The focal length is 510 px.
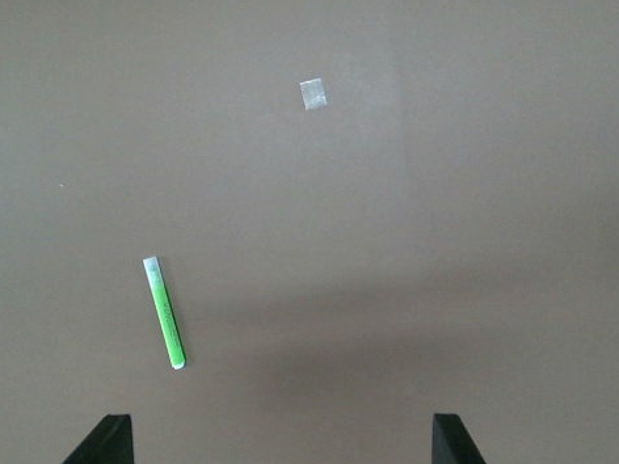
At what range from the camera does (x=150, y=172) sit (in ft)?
1.87

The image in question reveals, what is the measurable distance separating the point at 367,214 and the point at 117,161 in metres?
0.29

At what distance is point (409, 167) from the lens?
55.3 cm

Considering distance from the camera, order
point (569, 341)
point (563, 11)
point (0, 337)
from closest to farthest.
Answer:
point (563, 11)
point (569, 341)
point (0, 337)

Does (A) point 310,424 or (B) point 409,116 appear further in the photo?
(A) point 310,424

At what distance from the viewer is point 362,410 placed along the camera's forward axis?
1.913 feet

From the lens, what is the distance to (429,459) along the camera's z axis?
0.58 meters

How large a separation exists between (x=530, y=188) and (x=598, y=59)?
0.15 meters

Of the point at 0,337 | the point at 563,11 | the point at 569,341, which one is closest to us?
the point at 563,11

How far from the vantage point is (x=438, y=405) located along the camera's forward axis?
577 millimetres

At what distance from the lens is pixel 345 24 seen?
542 mm

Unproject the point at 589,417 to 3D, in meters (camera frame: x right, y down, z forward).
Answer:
(0.318, 0.211, 0.568)

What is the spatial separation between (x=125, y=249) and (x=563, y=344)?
0.51m

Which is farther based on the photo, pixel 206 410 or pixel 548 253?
pixel 206 410

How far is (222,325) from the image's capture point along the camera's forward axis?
0.58m

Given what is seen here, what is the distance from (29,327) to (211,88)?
1.154 feet

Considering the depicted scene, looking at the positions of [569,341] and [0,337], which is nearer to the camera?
[569,341]

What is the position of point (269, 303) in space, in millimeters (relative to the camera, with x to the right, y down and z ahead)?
(-45, 81, 577)

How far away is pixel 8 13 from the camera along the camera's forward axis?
1.848 ft

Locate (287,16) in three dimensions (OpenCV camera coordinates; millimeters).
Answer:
(-23, -232, 545)

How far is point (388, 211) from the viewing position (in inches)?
22.01

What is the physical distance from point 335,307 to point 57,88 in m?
0.40

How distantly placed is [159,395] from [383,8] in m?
0.50
